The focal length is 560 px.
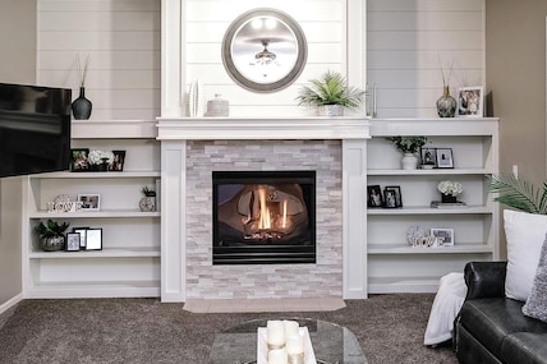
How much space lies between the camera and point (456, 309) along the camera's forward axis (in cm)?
344

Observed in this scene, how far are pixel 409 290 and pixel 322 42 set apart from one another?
2.32 m

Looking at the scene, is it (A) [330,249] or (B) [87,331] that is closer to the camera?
(B) [87,331]

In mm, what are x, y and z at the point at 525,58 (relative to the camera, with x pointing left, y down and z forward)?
(-1956, -961, 4288)

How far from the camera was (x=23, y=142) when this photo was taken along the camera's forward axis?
13.0 ft

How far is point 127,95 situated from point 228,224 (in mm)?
1485

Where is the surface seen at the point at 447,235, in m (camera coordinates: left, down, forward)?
(-1.58, 0.48, 5.06)

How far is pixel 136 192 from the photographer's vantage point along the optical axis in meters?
5.11

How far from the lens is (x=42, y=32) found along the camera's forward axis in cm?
503

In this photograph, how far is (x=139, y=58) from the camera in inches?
199

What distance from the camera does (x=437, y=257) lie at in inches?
203

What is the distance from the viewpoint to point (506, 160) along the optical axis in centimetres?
464

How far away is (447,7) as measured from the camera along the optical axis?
16.5 ft

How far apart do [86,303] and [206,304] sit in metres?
1.04

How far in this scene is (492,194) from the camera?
491cm

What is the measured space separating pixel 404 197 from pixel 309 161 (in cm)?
100

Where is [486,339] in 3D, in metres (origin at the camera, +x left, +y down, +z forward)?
(-1.04, 0.77, 2.75)

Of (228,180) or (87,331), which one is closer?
(87,331)

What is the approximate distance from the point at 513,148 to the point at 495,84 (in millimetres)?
661

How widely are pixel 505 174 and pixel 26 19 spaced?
4251 millimetres
